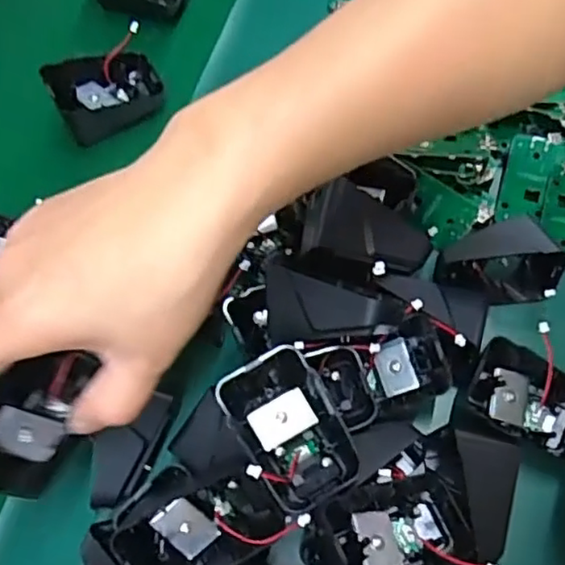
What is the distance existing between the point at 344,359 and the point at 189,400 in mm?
90

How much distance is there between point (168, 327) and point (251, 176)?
0.196 feet

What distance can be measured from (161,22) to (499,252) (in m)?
0.301

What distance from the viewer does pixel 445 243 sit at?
372 millimetres

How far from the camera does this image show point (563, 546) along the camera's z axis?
0.296 m

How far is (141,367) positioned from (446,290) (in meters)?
0.177

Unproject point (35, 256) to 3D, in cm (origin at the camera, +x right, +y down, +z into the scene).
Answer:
(-8.3, -0.8, 21.8)

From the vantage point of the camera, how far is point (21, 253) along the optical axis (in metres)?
0.221

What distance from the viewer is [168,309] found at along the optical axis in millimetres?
221

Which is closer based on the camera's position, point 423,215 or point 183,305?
point 183,305

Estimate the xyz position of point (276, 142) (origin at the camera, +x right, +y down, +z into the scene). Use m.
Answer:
(-0.002, -0.045, 0.213)

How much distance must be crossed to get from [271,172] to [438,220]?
0.186 meters

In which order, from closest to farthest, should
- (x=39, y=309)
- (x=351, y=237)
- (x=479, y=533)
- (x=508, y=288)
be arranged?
(x=39, y=309)
(x=479, y=533)
(x=351, y=237)
(x=508, y=288)

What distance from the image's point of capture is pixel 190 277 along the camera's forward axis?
219mm

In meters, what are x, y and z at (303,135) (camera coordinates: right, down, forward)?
(0.007, -0.048, 0.214)

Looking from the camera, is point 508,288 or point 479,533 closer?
point 479,533

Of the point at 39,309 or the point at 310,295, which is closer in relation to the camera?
the point at 39,309

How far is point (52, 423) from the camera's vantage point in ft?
0.898

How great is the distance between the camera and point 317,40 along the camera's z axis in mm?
230

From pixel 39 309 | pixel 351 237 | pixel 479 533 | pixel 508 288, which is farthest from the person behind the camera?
pixel 508 288

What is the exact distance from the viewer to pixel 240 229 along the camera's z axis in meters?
0.219

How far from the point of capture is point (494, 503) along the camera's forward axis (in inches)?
11.12
